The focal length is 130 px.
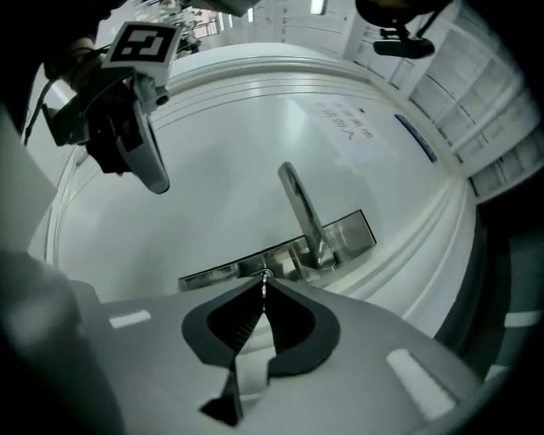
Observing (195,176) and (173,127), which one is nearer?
(195,176)

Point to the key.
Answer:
[263, 291]

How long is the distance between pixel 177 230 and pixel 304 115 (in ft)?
1.316

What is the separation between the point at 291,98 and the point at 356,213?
0.385 metres

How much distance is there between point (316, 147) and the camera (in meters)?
0.254

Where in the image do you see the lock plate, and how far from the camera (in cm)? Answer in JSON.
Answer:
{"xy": [217, 274], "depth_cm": 16.9}

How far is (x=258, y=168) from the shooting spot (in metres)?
0.232

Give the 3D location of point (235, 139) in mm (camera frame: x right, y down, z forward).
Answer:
(-77, -162, 253)

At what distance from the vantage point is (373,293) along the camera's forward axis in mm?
148

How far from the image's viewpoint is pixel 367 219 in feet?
0.690

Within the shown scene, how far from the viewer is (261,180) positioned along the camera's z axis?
225 mm

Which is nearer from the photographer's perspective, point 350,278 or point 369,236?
point 350,278

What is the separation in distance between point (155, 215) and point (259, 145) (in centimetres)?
25.0

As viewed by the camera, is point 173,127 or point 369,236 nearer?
point 369,236

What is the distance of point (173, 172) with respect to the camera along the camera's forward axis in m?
0.225

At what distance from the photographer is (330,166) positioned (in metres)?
0.241

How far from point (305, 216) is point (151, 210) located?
27.9cm

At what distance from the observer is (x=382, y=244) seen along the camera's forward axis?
0.188 meters

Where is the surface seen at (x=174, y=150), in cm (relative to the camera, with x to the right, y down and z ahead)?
(-22.7, -14.8, 24.3)
